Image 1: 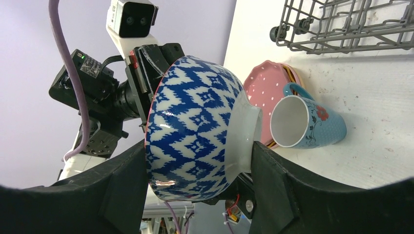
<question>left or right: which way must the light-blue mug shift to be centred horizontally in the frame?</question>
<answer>left</answer>
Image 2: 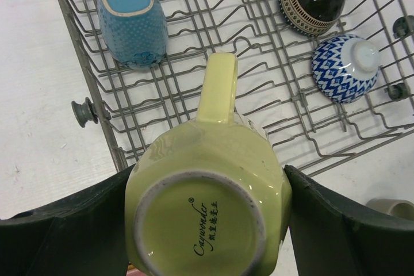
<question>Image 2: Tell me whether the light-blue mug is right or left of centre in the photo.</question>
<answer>left</answer>
